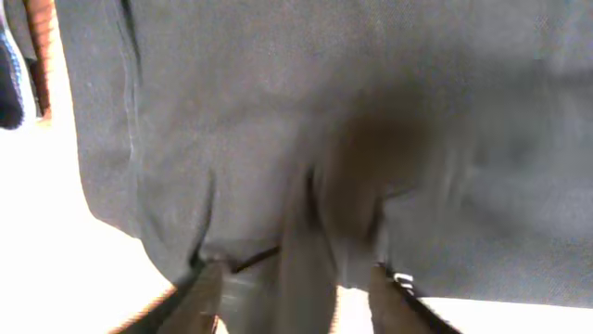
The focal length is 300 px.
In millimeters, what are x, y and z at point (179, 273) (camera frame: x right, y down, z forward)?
(-82, 73, 209)

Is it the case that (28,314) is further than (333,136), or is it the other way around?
(28,314)

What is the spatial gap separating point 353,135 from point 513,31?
77mm

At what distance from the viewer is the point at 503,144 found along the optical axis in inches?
5.11

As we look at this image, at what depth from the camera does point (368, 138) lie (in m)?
0.15

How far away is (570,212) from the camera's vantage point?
0.422 feet

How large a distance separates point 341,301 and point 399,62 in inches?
5.16

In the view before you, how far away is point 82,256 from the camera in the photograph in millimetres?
241

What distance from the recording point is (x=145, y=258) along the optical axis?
218mm

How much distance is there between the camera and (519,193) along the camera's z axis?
0.13m

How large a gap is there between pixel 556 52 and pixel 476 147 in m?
0.04

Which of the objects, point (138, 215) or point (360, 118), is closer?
point (360, 118)

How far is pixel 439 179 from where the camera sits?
0.459 ft

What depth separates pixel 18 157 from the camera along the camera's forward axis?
23.8cm

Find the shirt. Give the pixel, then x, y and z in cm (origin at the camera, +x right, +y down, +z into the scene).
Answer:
(277, 110), at (-1.1, -3.0, 16.0)

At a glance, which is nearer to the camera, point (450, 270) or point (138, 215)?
point (450, 270)

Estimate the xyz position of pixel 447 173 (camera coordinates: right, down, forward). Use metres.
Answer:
(0.069, 0.002, 0.138)

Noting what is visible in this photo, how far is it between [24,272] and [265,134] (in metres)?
0.28
